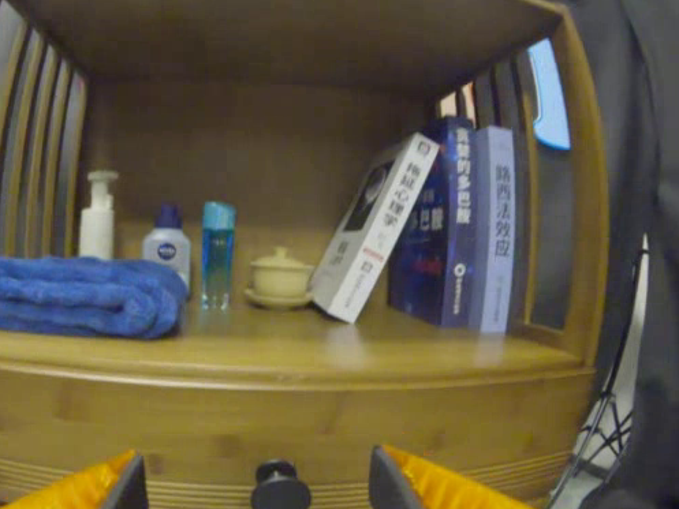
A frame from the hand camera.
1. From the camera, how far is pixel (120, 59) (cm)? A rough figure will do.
50 cm
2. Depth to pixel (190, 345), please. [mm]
317 mm
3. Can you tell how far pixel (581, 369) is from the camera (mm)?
337 mm
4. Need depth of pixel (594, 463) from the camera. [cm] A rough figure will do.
117 cm
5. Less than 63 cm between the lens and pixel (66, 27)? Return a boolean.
True
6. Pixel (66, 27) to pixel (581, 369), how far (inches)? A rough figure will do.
26 in
